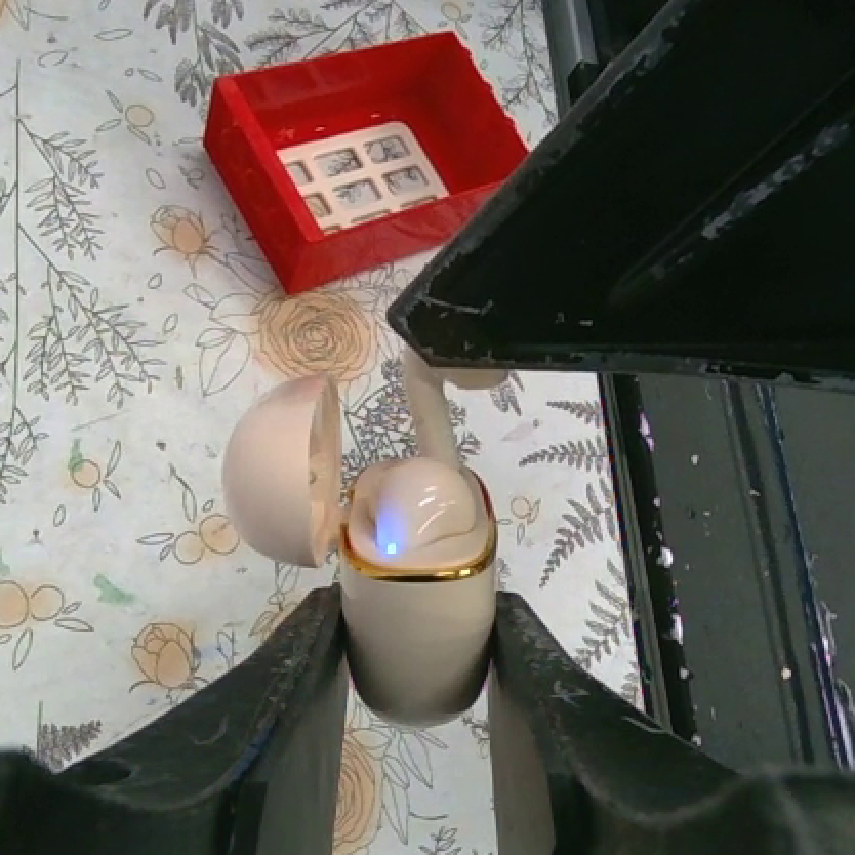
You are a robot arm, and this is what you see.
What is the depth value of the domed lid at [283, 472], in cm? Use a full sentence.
The domed lid at [283, 472] lies at roughly 11.4 cm from the camera.

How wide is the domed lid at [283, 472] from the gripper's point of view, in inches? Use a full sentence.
The estimated width of the domed lid at [283, 472] is 0.6 in.

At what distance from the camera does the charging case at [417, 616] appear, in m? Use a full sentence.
From the lens, the charging case at [417, 616] is about 0.117 m away.

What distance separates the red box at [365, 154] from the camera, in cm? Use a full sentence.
Looking through the camera, the red box at [365, 154] is about 32.8 cm away.

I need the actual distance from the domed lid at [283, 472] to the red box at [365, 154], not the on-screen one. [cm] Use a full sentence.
Measured point to point, the domed lid at [283, 472] and the red box at [365, 154] are 24.8 cm apart.

